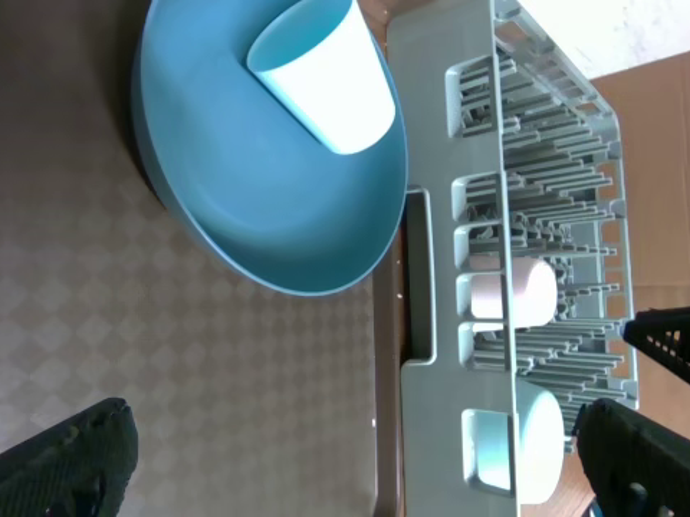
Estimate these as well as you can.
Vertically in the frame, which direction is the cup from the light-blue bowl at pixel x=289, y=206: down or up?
up
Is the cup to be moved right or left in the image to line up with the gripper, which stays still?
right
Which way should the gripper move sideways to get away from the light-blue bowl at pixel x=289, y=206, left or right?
right
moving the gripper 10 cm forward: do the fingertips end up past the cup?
No.
